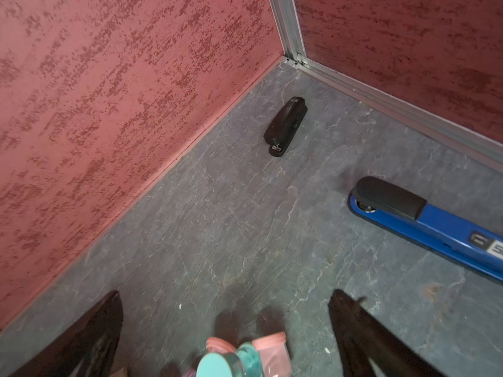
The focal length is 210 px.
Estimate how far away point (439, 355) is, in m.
0.211
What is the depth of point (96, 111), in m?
0.414
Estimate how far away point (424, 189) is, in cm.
26.7
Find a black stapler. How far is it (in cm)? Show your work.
Location: (285, 123)
Edges: (273, 119), (296, 131)
Span in pixels = √((296 − 273)² + (131 − 119)²) = 26 px
True span ≈ 4.9 cm
Distance = focal length × true span / span in pixels = 210 × 4.9 / 26 = 39.6 cm
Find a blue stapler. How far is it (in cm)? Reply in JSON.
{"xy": [396, 210], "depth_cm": 22.8}
